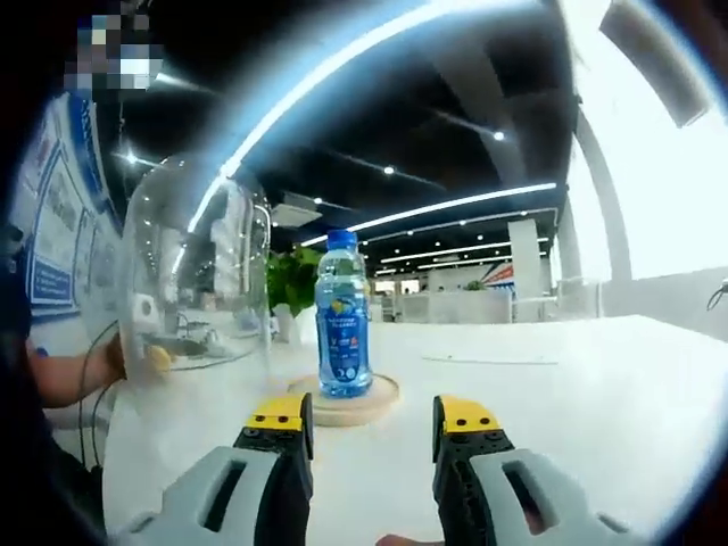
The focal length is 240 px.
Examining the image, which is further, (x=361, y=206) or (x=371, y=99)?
(x=361, y=206)

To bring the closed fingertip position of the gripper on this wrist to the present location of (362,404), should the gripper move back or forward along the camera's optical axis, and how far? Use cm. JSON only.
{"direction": "forward", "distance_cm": 12.3}

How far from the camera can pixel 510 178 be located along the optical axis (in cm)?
321.7

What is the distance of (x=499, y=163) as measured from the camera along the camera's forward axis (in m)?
2.913

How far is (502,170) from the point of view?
3.056 meters

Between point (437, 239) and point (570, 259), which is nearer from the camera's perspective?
point (570, 259)

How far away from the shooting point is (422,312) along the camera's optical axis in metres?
2.984

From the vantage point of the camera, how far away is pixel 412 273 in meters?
5.173

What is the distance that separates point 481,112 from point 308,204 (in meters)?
3.121

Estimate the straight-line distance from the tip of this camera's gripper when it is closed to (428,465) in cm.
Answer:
9.8

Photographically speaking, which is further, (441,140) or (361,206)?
(361,206)

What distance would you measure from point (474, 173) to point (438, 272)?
244.4cm

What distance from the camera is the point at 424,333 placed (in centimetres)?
89.8

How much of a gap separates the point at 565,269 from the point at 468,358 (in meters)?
4.663

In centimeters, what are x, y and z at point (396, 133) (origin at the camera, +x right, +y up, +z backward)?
(28.2, 179.3, -253.7)

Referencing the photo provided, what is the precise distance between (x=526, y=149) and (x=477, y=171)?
88.1 centimetres

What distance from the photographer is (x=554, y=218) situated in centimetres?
404.6

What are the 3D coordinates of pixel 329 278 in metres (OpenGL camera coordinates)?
(-0.051, 0.003, -0.279)

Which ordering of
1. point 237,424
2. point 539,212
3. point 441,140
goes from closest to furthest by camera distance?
1. point 237,424
2. point 441,140
3. point 539,212

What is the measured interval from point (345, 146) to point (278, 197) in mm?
1650

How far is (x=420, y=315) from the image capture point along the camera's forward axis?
3.006 metres

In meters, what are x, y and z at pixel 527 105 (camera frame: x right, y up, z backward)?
(1.764, 2.011, -1.766)

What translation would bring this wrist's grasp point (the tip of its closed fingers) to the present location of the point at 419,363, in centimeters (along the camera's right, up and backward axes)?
(8.4, -11.7, -34.6)

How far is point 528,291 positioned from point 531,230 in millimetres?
1311

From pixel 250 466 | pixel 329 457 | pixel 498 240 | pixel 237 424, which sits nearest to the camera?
pixel 250 466

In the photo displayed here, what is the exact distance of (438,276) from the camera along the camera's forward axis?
16.930 feet

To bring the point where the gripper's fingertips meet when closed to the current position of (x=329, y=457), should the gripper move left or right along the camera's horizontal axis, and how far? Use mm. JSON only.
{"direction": "left", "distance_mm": 49}
